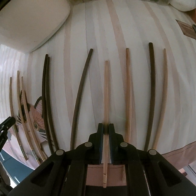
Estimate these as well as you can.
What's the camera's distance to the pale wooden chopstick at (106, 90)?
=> Somewhere near 4.8 in.
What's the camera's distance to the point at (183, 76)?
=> Somewhere near 3.9 in.
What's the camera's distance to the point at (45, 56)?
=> Somewhere near 5.4 in.
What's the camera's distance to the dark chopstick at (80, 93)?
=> Somewhere near 5.0 in.
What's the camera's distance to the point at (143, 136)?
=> Somewhere near 4.5 in.
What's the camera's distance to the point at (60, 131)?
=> Somewhere near 5.5 in.
